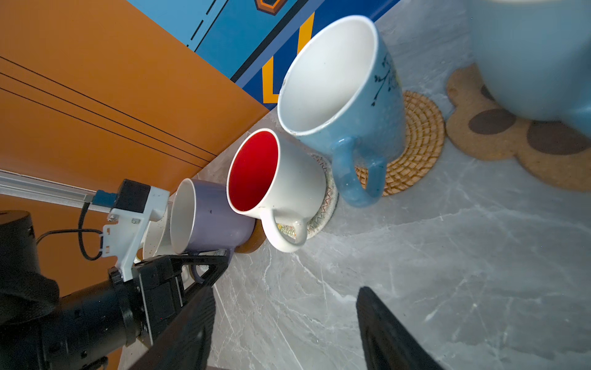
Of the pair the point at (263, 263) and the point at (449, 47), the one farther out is the point at (263, 263).
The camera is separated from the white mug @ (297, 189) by 7.9 inches.
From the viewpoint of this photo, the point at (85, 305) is 6.6 inches away.
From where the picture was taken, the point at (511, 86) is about 4.6 inches away.
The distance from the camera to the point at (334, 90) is 7.4 inches.
